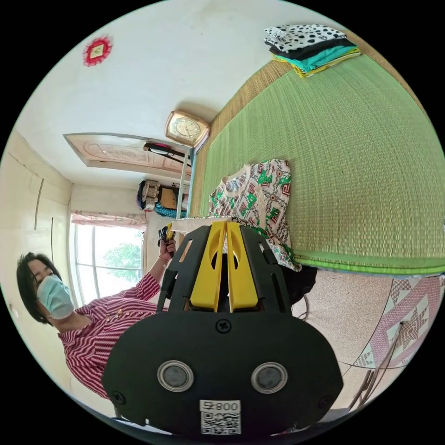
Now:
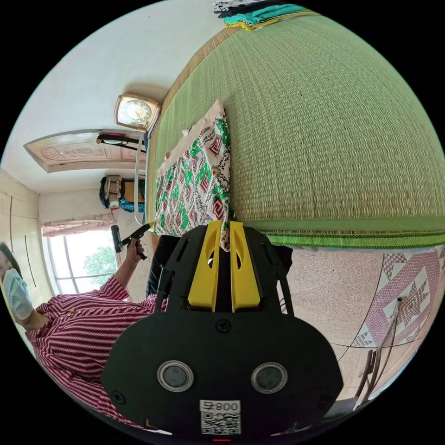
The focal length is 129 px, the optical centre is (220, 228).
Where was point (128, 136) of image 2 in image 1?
[174, 149]
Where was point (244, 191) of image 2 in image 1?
[298, 230]
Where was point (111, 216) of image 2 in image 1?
[144, 217]
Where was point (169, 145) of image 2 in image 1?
[224, 170]
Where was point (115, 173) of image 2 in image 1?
[154, 178]
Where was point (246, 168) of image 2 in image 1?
[300, 215]
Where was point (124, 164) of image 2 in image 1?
[164, 172]
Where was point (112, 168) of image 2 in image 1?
[152, 174]
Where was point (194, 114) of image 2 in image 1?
[255, 152]
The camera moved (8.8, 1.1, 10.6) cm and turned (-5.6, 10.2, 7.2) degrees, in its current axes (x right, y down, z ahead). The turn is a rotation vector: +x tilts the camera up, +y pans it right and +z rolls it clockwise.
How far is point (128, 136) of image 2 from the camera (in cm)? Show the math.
In image 1: (174, 149)
Lens distortion: too large to triangulate
Depth ~ 82.1 cm
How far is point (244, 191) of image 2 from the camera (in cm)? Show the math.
In image 1: (298, 230)
Lens distortion: too large to triangulate
Depth ~ 18.0 cm
